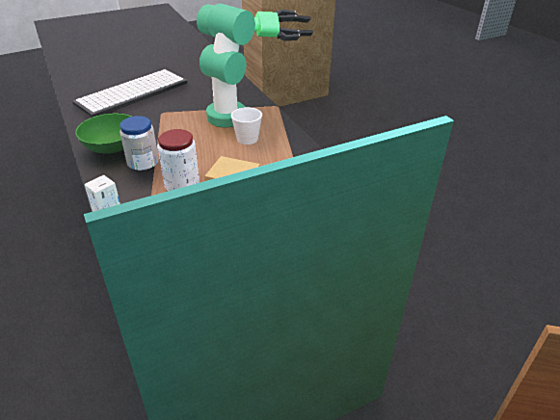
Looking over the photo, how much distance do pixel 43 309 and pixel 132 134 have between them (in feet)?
2.958

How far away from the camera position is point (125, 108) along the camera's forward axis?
1521 mm

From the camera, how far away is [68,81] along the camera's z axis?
65.90 inches

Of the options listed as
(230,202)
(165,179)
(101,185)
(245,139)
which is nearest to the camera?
(230,202)

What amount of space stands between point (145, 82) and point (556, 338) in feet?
4.675

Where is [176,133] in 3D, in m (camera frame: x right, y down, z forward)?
(-0.242, -0.180, 1.128)

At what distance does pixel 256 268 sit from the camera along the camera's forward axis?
2.857ft

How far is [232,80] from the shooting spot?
1347mm

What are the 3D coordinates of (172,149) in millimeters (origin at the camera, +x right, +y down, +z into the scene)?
(-245, -136, 1089)

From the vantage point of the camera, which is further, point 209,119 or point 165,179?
point 209,119

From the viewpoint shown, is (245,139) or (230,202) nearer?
(230,202)

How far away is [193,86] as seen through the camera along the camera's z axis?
1.650 meters

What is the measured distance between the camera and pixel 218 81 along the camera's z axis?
4.459 ft

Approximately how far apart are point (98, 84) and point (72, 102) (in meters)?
0.158

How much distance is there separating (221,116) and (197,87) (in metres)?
0.298

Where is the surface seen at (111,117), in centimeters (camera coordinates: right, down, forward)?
(-48.4, -26.7, 137.6)

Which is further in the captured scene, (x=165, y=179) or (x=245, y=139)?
(x=245, y=139)

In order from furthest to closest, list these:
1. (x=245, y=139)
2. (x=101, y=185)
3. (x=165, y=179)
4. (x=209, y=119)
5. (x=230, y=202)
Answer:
(x=209, y=119), (x=245, y=139), (x=165, y=179), (x=101, y=185), (x=230, y=202)

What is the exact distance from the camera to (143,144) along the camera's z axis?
47.25 inches

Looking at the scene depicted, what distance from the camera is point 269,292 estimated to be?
92.9 centimetres

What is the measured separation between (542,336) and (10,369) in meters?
1.534

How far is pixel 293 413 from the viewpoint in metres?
1.275

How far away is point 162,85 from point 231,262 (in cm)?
98.6
